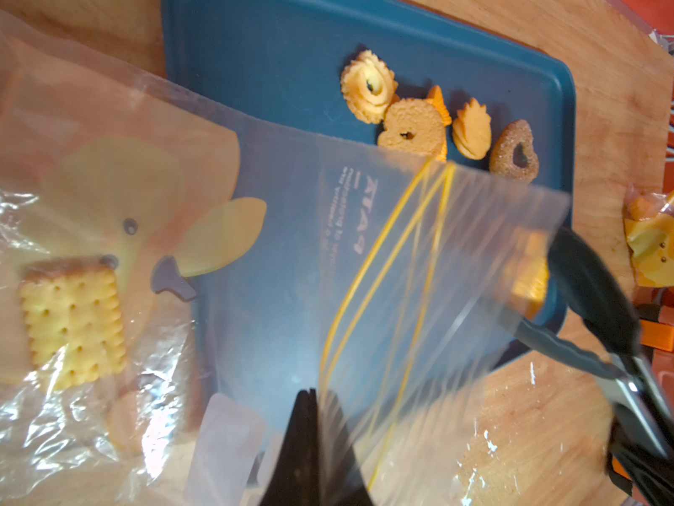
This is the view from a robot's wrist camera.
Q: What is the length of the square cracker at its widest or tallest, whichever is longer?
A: 49 mm
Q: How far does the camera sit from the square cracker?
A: 125 mm
